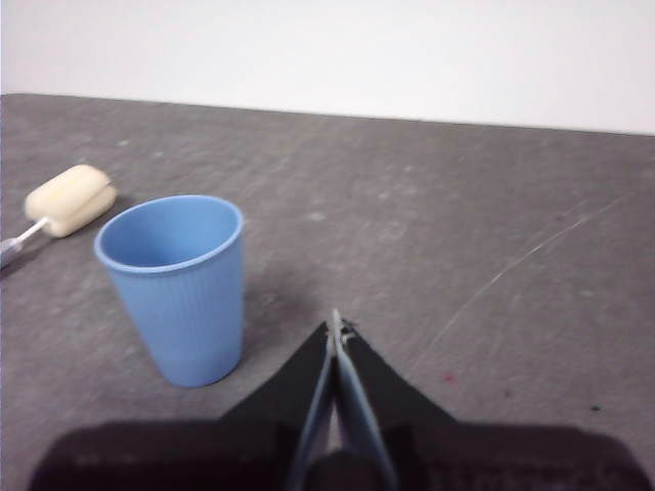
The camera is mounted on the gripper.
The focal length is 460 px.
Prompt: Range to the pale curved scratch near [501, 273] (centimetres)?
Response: 40.4

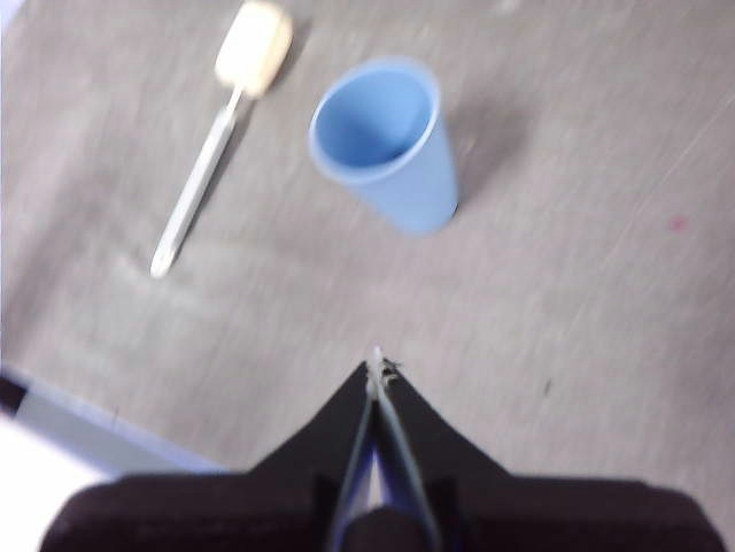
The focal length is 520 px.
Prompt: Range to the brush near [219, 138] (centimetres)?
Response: 49.9

